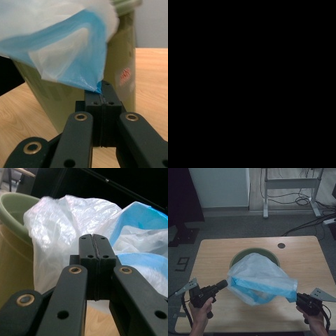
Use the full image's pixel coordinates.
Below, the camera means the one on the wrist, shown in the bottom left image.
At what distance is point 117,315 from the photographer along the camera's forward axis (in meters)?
0.077

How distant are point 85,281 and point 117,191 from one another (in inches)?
55.13

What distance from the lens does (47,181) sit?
1637 mm

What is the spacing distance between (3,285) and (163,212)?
123.9 cm

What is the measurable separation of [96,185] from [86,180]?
123 mm

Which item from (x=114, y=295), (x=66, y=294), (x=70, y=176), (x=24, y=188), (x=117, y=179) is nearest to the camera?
(x=66, y=294)

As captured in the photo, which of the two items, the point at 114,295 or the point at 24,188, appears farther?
the point at 24,188

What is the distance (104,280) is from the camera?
8.9cm

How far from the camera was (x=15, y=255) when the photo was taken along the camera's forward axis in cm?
17.2

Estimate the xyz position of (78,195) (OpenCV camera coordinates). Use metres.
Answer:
(-0.062, -0.588, 1.561)

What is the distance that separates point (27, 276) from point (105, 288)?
12.1 cm

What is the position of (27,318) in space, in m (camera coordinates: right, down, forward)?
(-0.019, 0.022, 0.051)

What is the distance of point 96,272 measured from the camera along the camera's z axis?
0.288 feet

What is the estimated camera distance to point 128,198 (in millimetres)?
1292

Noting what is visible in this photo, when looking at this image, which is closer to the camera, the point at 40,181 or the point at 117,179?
the point at 117,179

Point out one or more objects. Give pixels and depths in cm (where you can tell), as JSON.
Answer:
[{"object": "bin", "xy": [4, 259], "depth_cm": 18.1}, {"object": "bag", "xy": [74, 217]}]

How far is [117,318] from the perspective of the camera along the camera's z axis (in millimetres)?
78

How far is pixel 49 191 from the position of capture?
166.8 centimetres
